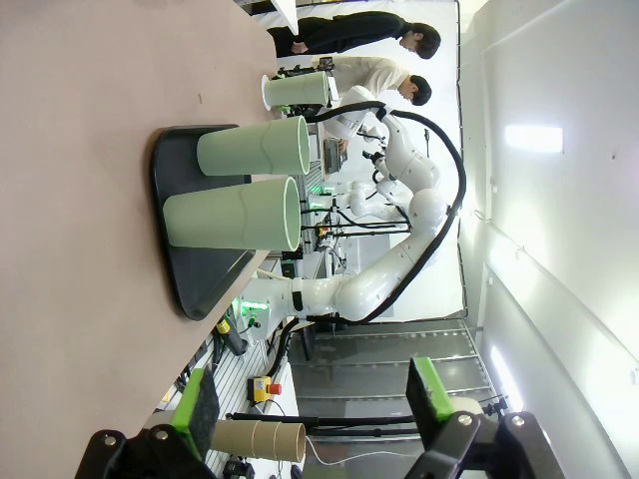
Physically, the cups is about 17cm in length.
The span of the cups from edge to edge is 7cm.
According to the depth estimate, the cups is 38cm from the camera.
